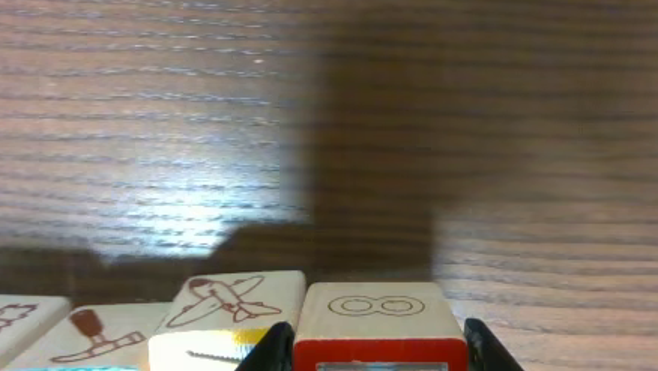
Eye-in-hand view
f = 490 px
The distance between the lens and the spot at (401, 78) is 0.12 m.
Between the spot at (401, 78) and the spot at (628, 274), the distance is 0.08 m.
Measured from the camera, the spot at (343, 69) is 0.12 m away.
